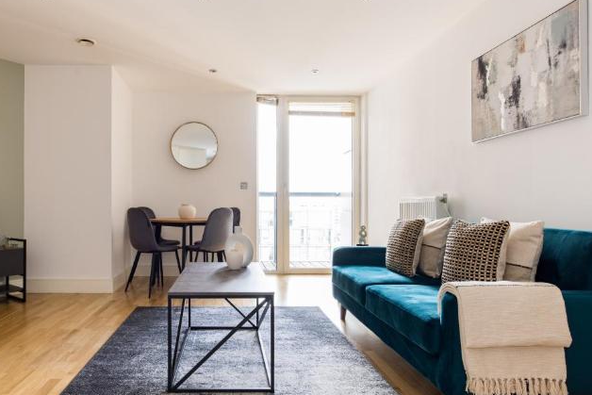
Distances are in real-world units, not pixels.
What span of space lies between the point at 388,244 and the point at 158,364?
1.92 m

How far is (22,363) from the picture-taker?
7.46 feet

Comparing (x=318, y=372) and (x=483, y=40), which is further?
(x=483, y=40)

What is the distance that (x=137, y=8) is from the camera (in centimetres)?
310

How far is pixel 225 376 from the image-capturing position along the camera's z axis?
2.24m

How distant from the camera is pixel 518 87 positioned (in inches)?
114

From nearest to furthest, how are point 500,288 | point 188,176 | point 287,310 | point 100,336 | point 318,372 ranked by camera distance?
point 500,288 → point 318,372 → point 100,336 → point 287,310 → point 188,176

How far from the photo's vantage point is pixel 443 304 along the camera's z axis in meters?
1.87

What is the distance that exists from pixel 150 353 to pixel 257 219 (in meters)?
3.19

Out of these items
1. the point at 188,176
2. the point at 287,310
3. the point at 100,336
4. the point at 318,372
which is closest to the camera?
the point at 318,372

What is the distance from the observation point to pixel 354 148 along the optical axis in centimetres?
600

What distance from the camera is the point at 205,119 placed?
5.53 meters

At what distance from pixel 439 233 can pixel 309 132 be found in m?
3.19

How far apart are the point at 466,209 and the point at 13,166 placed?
434 cm

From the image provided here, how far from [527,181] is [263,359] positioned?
1.98 meters

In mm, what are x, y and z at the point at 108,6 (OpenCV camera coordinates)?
(-1416, -1443, 3026)

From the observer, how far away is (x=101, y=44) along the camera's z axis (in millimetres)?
3742

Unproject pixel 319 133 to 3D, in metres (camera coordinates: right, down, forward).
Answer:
(0.28, -0.89, 5.97)

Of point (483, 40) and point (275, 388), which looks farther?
point (483, 40)

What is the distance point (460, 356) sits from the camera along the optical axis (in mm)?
1821

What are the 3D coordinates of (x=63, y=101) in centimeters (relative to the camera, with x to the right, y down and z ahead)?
(-251, -104, 425)

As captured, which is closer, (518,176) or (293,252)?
(518,176)

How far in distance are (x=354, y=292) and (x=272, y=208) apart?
299 cm
